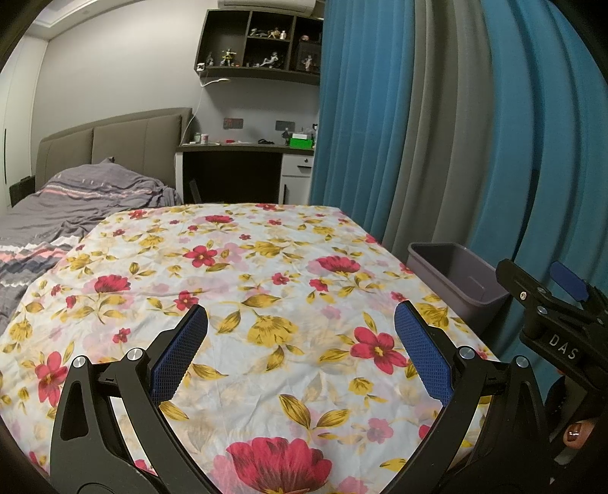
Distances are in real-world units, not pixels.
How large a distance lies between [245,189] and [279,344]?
59.99 inches

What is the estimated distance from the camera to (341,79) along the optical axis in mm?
1024

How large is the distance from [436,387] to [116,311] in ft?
1.207

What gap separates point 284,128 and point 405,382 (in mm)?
2045

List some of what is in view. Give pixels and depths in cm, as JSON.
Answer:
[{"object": "table", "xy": [236, 274], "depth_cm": 38.2}]

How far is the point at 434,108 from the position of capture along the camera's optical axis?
49.7 centimetres

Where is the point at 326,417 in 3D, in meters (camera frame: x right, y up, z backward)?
(0.024, -0.169, -0.177)

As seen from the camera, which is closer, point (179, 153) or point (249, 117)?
point (179, 153)

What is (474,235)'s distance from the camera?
1.654 ft

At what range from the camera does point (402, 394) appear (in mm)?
200

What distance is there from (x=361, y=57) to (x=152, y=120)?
152.6 cm

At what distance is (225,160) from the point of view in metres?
1.550

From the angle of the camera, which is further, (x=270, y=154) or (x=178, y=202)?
(x=270, y=154)

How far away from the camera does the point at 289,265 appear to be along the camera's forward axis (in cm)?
42.7

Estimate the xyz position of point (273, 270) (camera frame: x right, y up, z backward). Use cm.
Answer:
(-5.2, -4.8, -40.8)

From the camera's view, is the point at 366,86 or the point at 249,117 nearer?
the point at 366,86

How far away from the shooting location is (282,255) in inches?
18.16

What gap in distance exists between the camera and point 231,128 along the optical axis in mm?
1739
